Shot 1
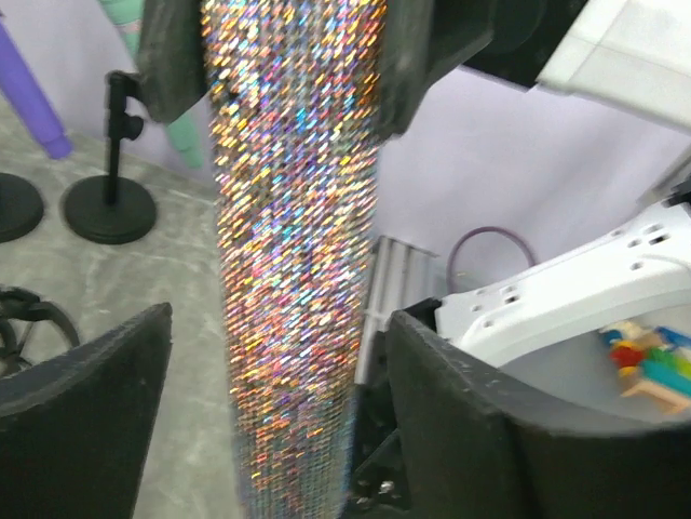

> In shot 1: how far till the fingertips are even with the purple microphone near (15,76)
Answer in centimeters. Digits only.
30.8
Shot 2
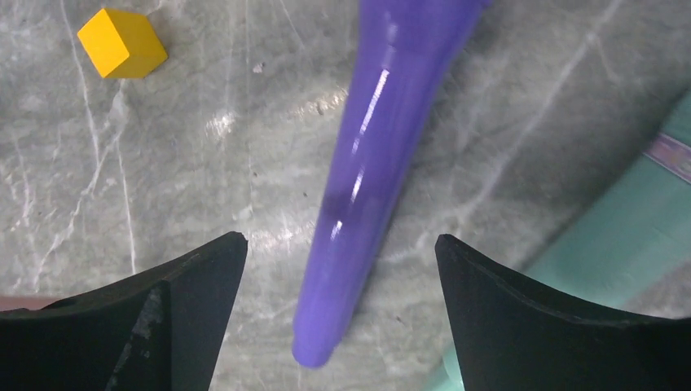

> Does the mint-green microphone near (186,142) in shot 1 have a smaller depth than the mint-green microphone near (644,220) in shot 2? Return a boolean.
false
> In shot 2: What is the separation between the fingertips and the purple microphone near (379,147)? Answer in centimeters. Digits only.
4.2
